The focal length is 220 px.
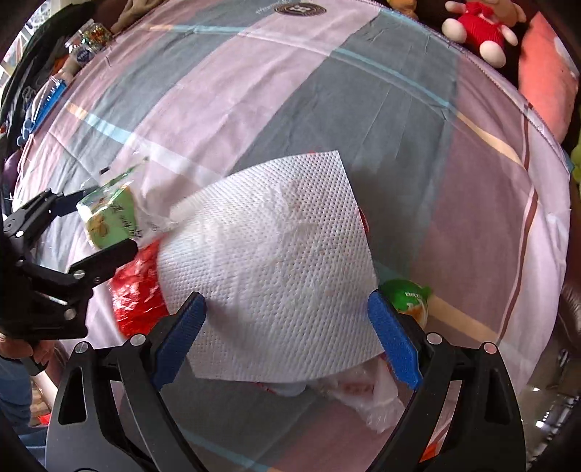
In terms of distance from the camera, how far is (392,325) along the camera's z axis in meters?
0.082

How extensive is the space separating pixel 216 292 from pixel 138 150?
0.168 m

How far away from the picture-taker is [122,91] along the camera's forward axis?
0.656 feet

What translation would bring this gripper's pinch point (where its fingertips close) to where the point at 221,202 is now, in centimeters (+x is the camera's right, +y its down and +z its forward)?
(-4.2, -5.7, 0.7)

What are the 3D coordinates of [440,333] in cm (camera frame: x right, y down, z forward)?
(12.4, 7.9, 13.6)

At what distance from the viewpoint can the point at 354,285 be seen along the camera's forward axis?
0.380 feet

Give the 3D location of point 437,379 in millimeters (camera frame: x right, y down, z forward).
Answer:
(46, 45, 46)

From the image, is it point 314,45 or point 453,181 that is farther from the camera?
point 314,45

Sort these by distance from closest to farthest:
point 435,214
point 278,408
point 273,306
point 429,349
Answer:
point 429,349 → point 273,306 → point 278,408 → point 435,214

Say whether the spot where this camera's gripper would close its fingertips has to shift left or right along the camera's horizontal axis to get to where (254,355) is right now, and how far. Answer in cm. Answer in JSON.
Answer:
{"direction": "left", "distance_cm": 1.9}

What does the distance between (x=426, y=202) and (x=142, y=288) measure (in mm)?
222

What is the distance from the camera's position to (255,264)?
0.383ft

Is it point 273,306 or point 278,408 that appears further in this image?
point 278,408

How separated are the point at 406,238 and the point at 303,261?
0.090 m

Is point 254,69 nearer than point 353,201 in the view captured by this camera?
No

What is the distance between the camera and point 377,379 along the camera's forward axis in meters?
0.110

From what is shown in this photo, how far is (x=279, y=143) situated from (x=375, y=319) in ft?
0.465

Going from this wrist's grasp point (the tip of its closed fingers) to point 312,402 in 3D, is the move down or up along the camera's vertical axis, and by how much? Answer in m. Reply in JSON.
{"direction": "down", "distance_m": 0.089}

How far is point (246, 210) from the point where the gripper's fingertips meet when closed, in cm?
5.7

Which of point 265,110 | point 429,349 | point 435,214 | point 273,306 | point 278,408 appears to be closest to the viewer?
point 429,349

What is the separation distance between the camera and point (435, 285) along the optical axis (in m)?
0.144

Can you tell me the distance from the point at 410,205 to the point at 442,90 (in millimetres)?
177

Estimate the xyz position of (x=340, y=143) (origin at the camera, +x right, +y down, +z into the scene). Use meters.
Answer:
(0.043, -0.073, 0.166)

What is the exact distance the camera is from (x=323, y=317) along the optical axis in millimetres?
107

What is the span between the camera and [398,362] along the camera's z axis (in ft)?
0.229

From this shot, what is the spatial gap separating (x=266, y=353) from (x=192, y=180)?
0.451 ft

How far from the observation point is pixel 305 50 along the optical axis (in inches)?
7.53
